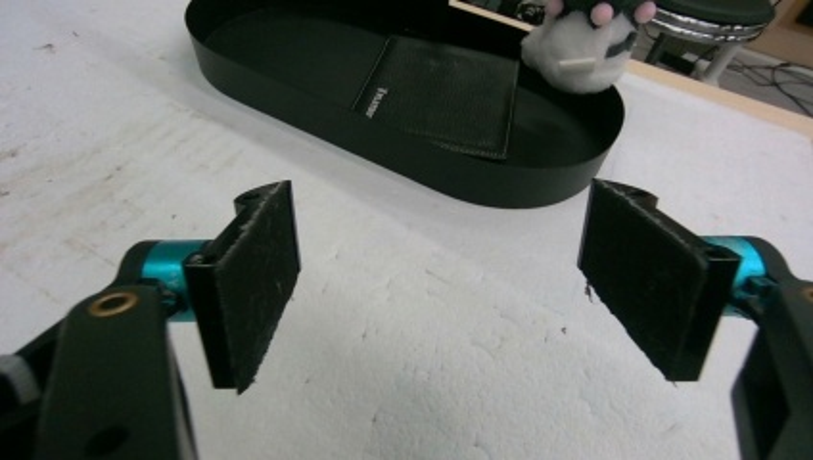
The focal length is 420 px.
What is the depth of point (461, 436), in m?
0.150
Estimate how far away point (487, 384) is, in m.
0.164
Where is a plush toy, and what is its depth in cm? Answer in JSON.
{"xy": [578, 48], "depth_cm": 23.8}
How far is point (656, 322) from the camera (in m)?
0.084
